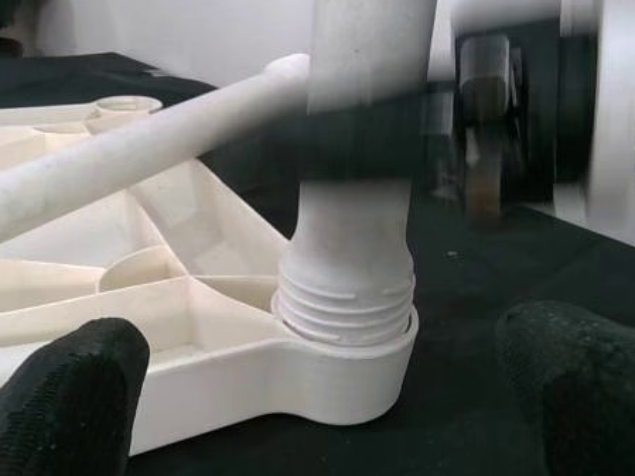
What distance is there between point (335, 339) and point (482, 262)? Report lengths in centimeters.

19.6 centimeters

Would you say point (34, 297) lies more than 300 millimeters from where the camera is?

no

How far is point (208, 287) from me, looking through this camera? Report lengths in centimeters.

23.5 centimeters

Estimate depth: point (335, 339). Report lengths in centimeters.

22.9 centimeters

